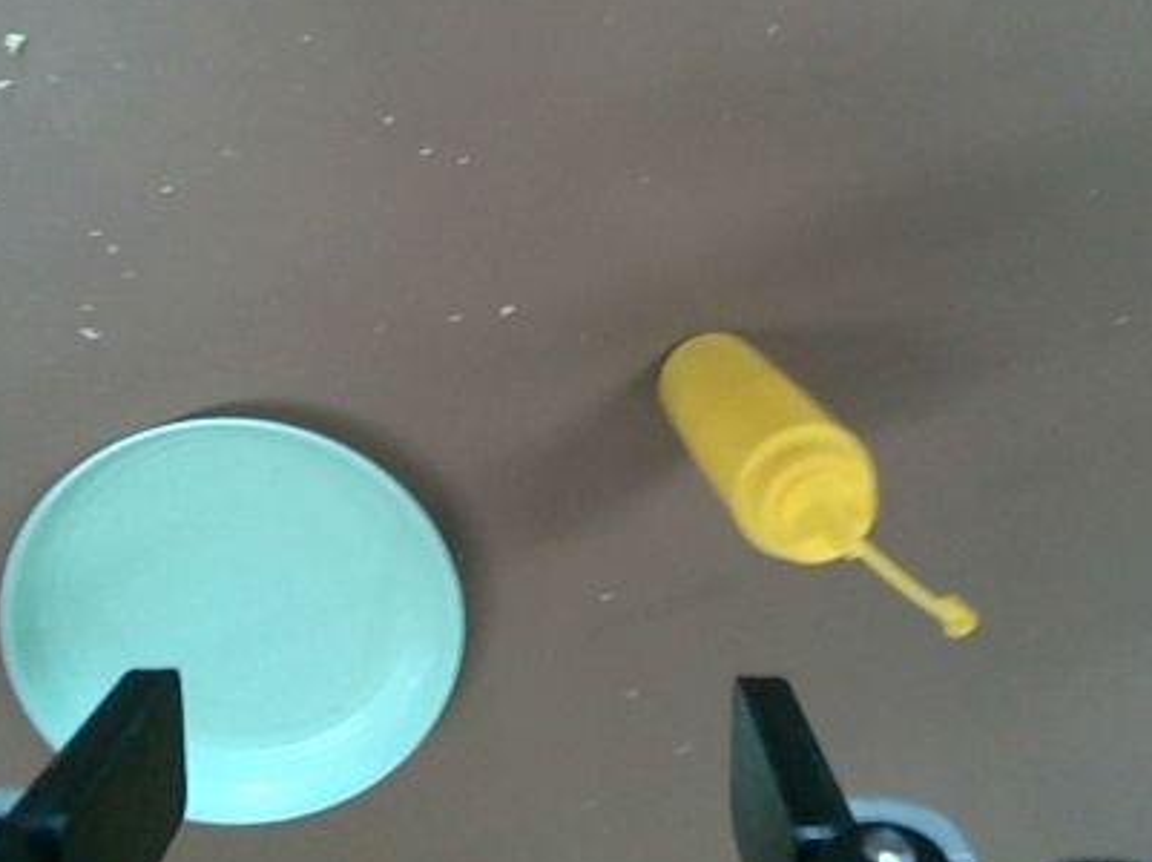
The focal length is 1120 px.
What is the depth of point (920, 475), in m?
0.522
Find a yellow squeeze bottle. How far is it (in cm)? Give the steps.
Position in the image: (785, 469)
Edge pixels: (748, 539), (870, 458)
Span in the image = √((870 − 748)² + (539 − 458)²) = 146 px
Physical span ≈ 4.9 cm
Distance = focal length × physical span ÷ span in the image = 1120 × 4.9 ÷ 146 = 37.6 cm
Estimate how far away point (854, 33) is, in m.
0.470
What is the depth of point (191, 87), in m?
0.454
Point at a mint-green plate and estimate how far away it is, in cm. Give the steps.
Position in the image: (242, 555)
Edge pixels: (36, 509), (434, 721)
Span in the image = √((434 − 36)² + (721 − 509)²) = 451 px
Physical span ≈ 19.8 cm
Distance = focal length × physical span ÷ span in the image = 1120 × 19.8 ÷ 451 = 49.2 cm
